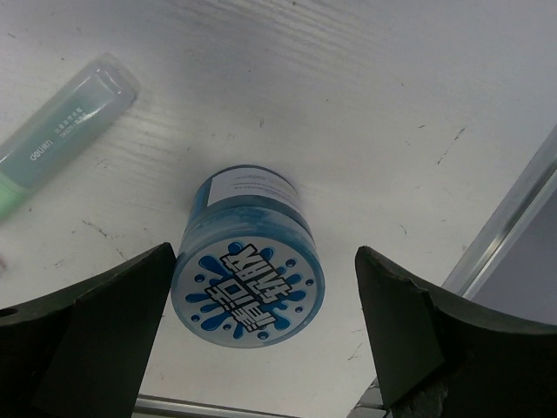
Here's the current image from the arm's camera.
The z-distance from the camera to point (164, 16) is 15.1cm.
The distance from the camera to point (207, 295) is 13.9cm.
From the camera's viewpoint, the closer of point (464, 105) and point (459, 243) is point (464, 105).
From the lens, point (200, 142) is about 18.0cm away.
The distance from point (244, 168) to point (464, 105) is 12.5cm.
